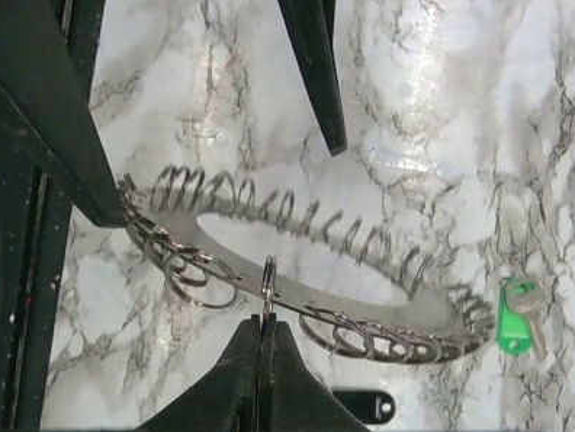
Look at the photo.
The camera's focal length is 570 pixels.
Has pixel (402, 146) got more than 0.7 m of space between it and the camera? (Y/N) -> N.
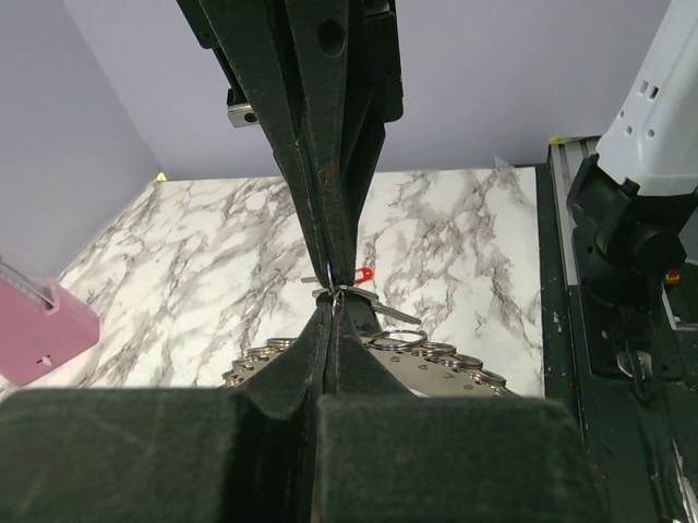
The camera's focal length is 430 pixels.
Has pixel (224, 107) got more than 0.4 m of space between it and the camera? (Y/N) -> Y.
